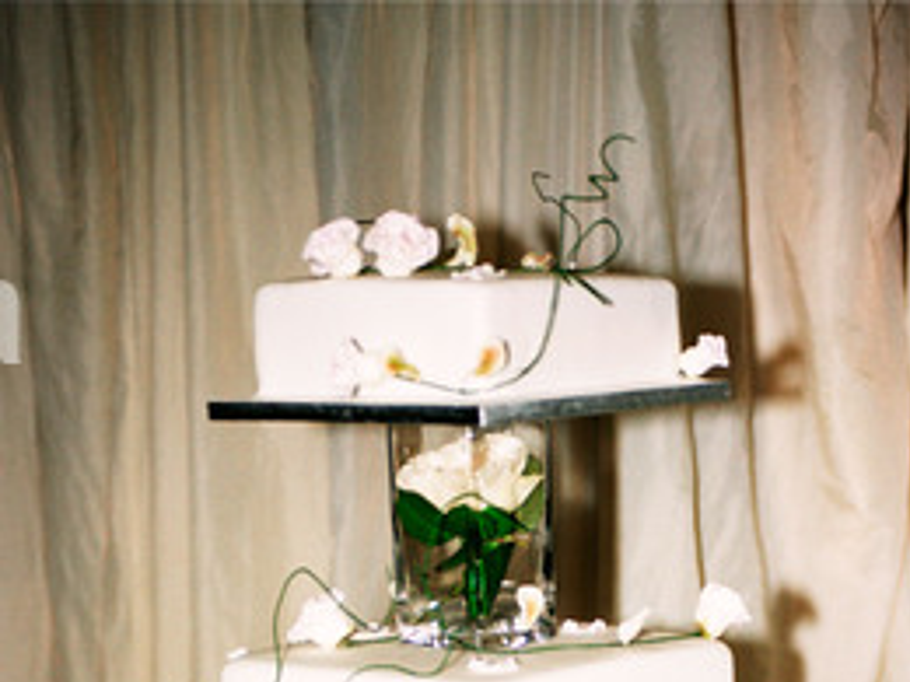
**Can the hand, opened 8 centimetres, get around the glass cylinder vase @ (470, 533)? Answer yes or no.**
no

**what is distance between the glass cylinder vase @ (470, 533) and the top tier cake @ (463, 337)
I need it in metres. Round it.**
Roughly 0.14 metres in a straight line.

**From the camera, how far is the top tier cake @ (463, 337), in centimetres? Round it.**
Roughly 218 centimetres.

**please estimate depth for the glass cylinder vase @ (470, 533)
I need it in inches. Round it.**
Roughly 89 inches from the viewpoint.

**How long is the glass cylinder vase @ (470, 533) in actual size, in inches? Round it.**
Estimated 6 inches.

